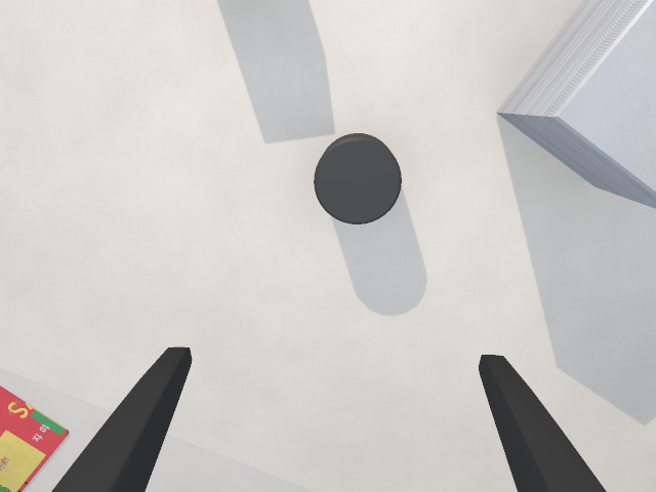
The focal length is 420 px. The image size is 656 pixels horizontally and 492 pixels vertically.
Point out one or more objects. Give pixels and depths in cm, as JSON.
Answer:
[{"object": "cube", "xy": [597, 97], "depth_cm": 12.6}, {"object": "cylinder", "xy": [357, 179], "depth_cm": 16.9}]

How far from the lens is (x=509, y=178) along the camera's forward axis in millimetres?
191

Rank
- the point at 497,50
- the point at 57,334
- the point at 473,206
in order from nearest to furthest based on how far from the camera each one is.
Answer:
the point at 497,50
the point at 473,206
the point at 57,334

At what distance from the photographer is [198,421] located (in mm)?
246

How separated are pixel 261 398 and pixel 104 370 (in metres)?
0.09

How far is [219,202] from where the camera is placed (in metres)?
0.20

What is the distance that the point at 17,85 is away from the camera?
19.1cm

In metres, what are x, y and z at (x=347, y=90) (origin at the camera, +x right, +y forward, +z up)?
(0.009, 0.183, 0.067)

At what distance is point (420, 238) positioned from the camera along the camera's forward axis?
0.663 feet

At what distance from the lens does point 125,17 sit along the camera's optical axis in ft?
0.59

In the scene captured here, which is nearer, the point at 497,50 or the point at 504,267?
the point at 497,50

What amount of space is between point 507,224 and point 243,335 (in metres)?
0.14

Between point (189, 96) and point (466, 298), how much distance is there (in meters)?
0.16

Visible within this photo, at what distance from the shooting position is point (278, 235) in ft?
0.68

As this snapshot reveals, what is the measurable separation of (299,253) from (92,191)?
0.342ft

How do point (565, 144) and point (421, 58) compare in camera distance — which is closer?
point (565, 144)

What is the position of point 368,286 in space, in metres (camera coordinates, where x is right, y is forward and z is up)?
(0.020, 0.212, -0.020)

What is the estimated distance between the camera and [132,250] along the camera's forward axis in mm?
213
